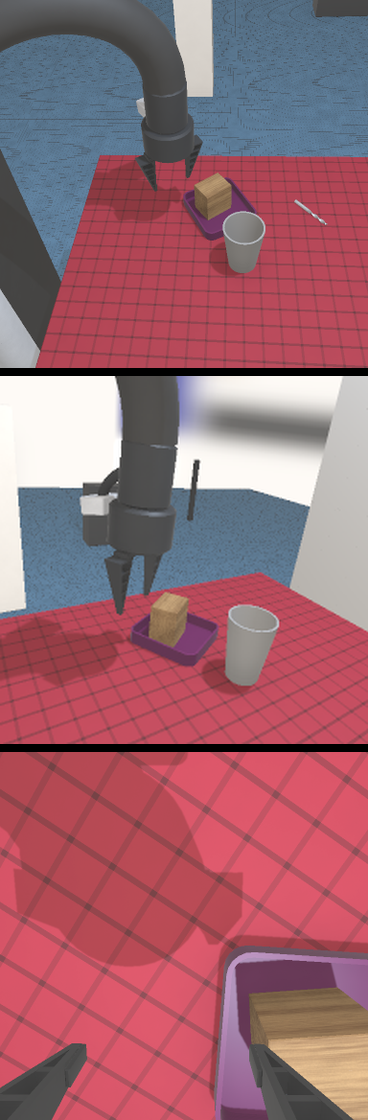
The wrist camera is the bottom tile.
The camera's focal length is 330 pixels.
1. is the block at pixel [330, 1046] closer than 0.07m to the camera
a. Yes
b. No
b
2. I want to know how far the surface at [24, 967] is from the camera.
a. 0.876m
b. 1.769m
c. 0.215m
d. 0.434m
c
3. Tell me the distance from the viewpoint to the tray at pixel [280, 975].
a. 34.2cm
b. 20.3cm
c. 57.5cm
b
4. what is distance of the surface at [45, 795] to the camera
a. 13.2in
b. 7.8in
b
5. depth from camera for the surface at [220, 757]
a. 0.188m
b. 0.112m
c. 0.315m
a
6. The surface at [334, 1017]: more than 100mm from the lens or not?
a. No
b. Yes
b
